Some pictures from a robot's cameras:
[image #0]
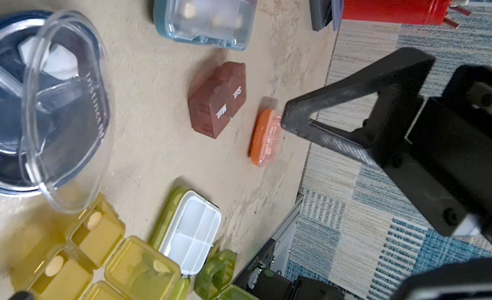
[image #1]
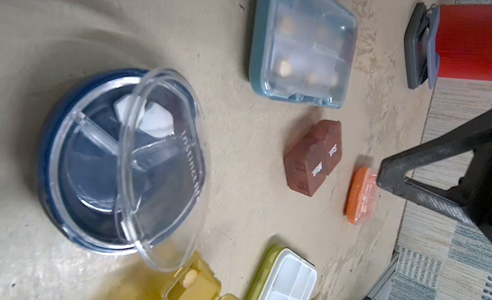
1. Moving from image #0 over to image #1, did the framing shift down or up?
up
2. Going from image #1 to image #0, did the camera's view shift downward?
yes
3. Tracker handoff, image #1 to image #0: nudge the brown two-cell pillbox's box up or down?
up
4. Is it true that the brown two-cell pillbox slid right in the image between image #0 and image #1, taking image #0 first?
yes
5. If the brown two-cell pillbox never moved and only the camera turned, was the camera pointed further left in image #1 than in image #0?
yes
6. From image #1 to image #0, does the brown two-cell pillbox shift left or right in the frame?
left
